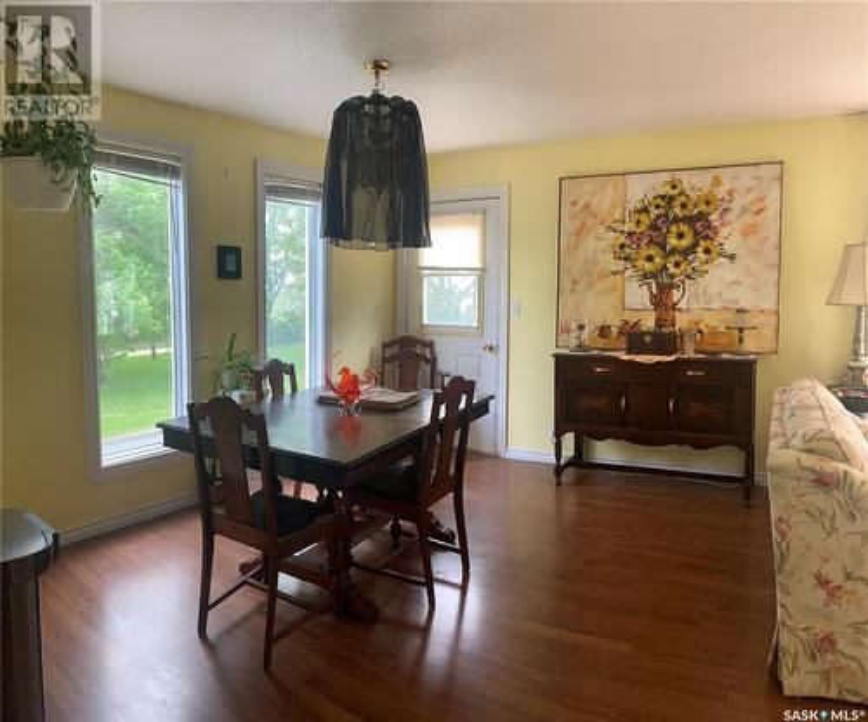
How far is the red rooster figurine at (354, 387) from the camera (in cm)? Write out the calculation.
Endpoints: (347, 366), (347, 411)
True size ≈ 21.5 cm
Size in the image = 411 - 366 = 45 px
Focal length ≈ 650 px
Distance = focal length * true size / size in the image = 650 * 21.5 / 45 = 310.6 cm
